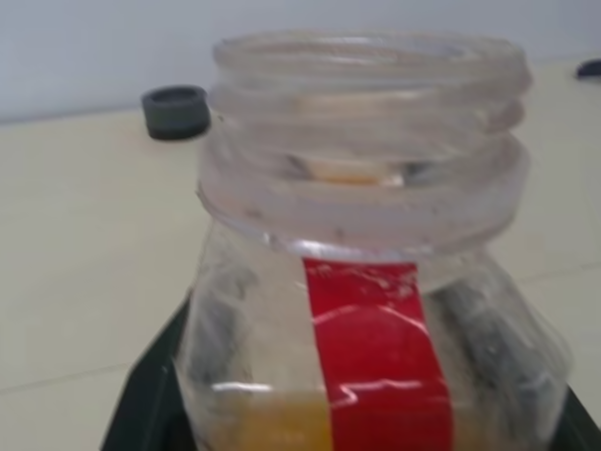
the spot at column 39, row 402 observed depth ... 19.9 cm
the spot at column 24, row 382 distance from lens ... 20.9 cm
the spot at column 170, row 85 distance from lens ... 53.6 cm
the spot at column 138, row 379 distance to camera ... 6.9 cm
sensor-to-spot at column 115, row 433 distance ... 6.1 cm
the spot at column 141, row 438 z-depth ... 5.8 cm
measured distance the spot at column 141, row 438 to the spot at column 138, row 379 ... 1.2 cm
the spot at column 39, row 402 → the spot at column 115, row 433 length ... 17.3 cm
